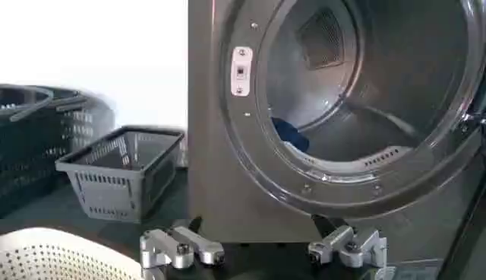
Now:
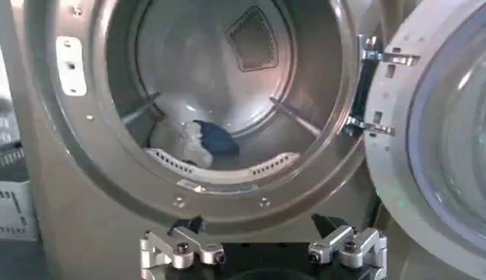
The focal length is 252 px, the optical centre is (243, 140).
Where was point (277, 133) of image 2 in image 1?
[345, 129]
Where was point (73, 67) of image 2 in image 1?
[241, 72]
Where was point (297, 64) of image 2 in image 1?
[363, 62]
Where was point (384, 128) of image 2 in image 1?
out of view
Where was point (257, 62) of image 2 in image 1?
[323, 61]
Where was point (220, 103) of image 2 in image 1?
[286, 100]
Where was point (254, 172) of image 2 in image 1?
[366, 163]
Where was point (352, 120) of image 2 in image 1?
[470, 117]
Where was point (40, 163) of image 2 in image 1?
[205, 152]
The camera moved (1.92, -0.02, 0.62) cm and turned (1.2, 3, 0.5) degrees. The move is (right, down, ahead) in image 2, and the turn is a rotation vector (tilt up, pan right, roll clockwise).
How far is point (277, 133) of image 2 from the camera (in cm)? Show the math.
Same point in image 1: (345, 129)
Lens distortion: small
With the camera's turn undone = (345, 129) rotated by (-1.2, -3, -0.5) degrees = (330, 134)
Disparity in x = 330 - 277 = 53 px
Pixels from centre = 330 - 243 = 87 px
Depth = (focal length * move right - pixels from centre * move ahead) / disparity = (252 * 1.92 - 87 * 0.62) / 53 = (483.84 - 53.94) / 53 = 429.9 / 53 = 8.1 cm
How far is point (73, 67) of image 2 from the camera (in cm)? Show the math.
Same point in image 1: (241, 72)
Lens distortion: small
With the camera's turn undone = (241, 72) rotated by (-1.2, -3, -0.5) degrees = (227, 78)
Disparity in x = 227 - 73 = 154 px
Pixels from centre = 227 - 243 = -16 px
Depth = (focal length * move right - pixels from centre * move ahead) / disparity = (252 * 1.92 - (-16) * 0.62) / 154 = (483.84 - (-9.92)) / 154 = 493.76 / 154 = 3.2 cm
